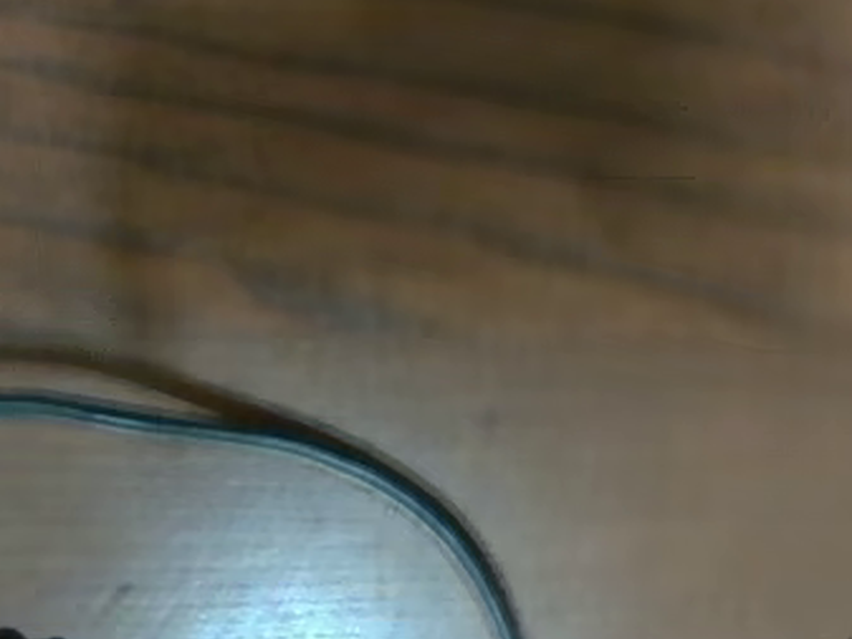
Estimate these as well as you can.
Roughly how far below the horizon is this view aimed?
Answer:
Around 82 degrees
